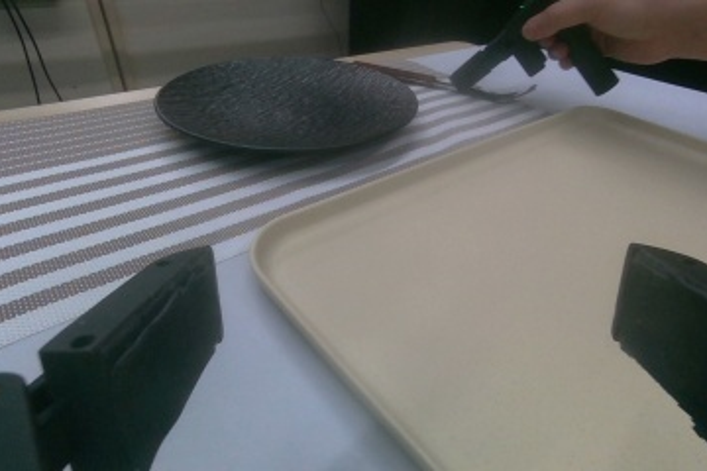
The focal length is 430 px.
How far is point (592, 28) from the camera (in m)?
0.37
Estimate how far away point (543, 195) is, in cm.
29.1
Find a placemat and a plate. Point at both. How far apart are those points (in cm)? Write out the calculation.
Placemat: pixel (93, 191), depth ≈ 26.2 cm
Plate: pixel (268, 103), depth ≈ 37.5 cm
Gap across the image ≈ 12.0 cm
Depth gap = 37.5 - 26.2 = 11.3 cm
Total distance = √(gap across the image² + depth gap²) = √(12.0² + 11.3²) = 16.5 cm
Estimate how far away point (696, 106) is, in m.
0.48
